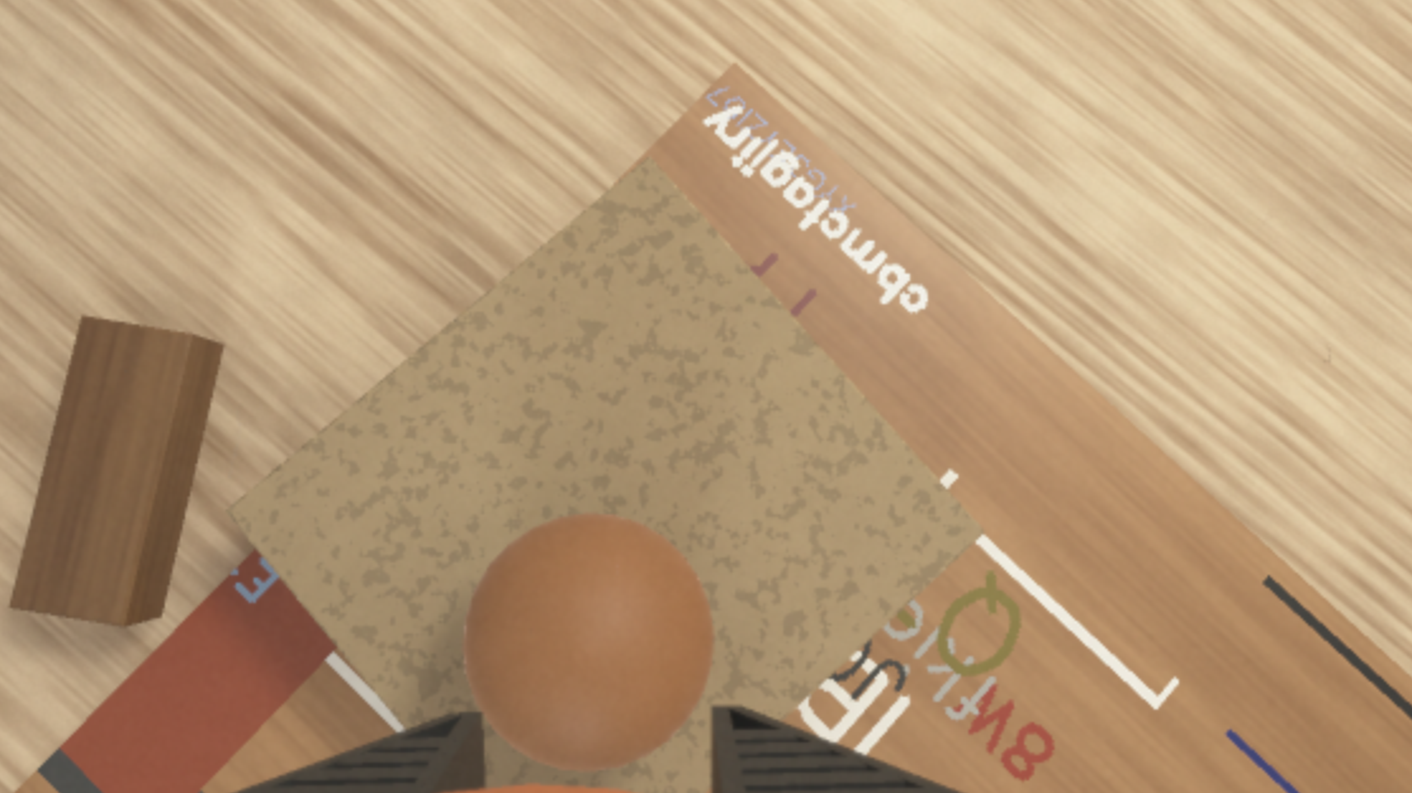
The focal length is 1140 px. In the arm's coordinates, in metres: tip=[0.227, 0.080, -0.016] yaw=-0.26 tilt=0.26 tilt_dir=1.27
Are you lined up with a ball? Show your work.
Ball: pixel (589, 642)
Spot straight below the gripper: (619, 676)
Gap right in the image ≈ -0.006 m
Gap up in the image ≈ 0.007 m
Image right, in the arm's axes = (cos(yaw), sin(yaw)) = (cos(-0.26), sin(-0.26)) = (0.966, -0.257)
Image up, in the arm's axes = (-sin(yaw), cos(yaw)) = (0.257, 0.966)
Move = gap right × image right + gap up × image up = -0.006 × (0.966, -0.257) + 0.007 × (0.257, 0.966) = (-0.004, 0.008) m
Goal = tip + move = (0.227, 0.080) + (-0.004, 0.008) = (0.223, 0.088) m
Distance to move = √((-0.004)² + 0.008²) = 0.009 m
Lined up (within 0.02 m)? 0.009 < 0.02, so yes
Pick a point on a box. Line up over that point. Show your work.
Box: pixel (624, 424)
Spot straight below the gripper: (619, 676)
Gap right in the image ≈ 0.000 m
Gap up in the image ≈ 0.051 m
Image right, in the arm's axes = (cos(yaw), sin(yaw)) = (cos(-0.26), sin(-0.26)) = (0.966, -0.257)
Image up, in the arm's axes = (-sin(yaw), cos(yaw)) = (0.257, 0.966)
Move = gap right × image right + gap up × image up = 0.000 × (0.966, -0.257) + 0.051 × (0.257, 0.966) = (0.013, 0.049) m
Goal = tip + move = (0.227, 0.080) + (0.013, 0.049) = (0.240, 0.129) m
Distance to move = √(0.013² + 0.049²) = 0.051 m
Already lined up (within 0.02 m)? 0.051 ≥ 0.02, so no
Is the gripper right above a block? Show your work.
Block: pixel (117, 475)
Spot straight below the gripper: (619, 676)
Gap right in the image ≈ -0.126 m
Gap up in the image ≈ 0.041 m
Image right, in the arm's axes = (cos(yaw), sin(yaw)) = (cos(-0.26), sin(-0.26)) = (0.966, -0.257)
Image up, in the arm's axes = (-sin(yaw), cos(yaw)) = (0.257, 0.966)
Move = gap right × image right + gap up × image up = -0.126 × (0.966, -0.257) + 0.041 × (0.257, 0.966) = (-0.111, 0.072) m
Goal = tip + move = (0.227, 0.080) + (-0.111, 0.072) = (0.116, 0.152) m
Distance to move = √((-0.111)² + 0.072²) = 0.132 m
Lined up (within 0.02 m)? 0.132 ≥ 0.02, so no
